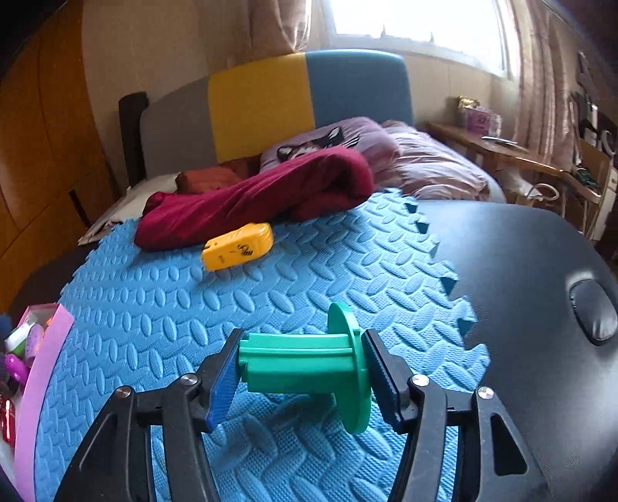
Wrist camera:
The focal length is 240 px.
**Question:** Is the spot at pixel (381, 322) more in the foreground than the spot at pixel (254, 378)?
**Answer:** No

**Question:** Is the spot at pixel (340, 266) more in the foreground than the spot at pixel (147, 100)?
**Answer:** Yes

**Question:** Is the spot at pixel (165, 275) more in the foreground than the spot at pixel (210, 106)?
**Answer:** Yes

